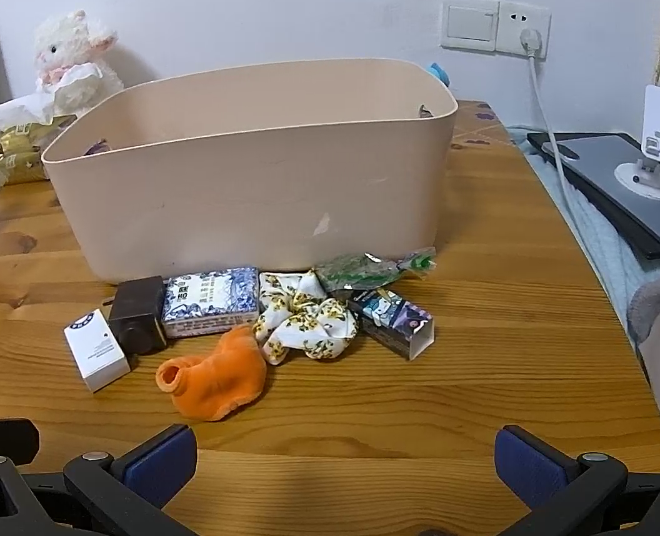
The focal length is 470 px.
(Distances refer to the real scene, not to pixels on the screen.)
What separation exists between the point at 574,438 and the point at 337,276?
0.558ft

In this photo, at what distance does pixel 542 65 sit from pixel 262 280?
62.5 centimetres

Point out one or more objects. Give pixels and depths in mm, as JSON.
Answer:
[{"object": "blue-patterned packet", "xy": [212, 298], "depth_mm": 297}, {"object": "dark brown box", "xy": [140, 314], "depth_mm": 276}, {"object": "small purple carton", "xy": [396, 320], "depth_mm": 270}, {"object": "beige plastic bin", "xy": [255, 195], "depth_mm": 294}, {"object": "orange sock", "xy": [215, 377], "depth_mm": 241}, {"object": "floral scrunchie", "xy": [309, 320], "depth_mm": 273}]

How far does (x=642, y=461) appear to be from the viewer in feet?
0.655

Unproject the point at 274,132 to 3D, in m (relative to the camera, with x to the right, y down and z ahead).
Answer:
(-0.033, -0.080, 0.266)

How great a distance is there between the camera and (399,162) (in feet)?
0.937

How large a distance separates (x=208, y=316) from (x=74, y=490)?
0.219 metres

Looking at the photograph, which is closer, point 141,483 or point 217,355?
point 141,483

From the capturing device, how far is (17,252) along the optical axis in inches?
16.38

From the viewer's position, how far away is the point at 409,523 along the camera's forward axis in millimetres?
192

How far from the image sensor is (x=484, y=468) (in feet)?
0.693

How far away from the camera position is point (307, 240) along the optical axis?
0.321m

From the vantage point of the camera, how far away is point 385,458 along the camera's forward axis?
22.2 cm

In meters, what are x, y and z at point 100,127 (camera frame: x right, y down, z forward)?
(-0.214, -0.135, 0.386)

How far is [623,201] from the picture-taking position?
514 millimetres

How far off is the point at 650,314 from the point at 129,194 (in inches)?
19.74

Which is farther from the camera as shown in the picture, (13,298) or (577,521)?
(13,298)

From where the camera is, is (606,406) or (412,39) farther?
(412,39)
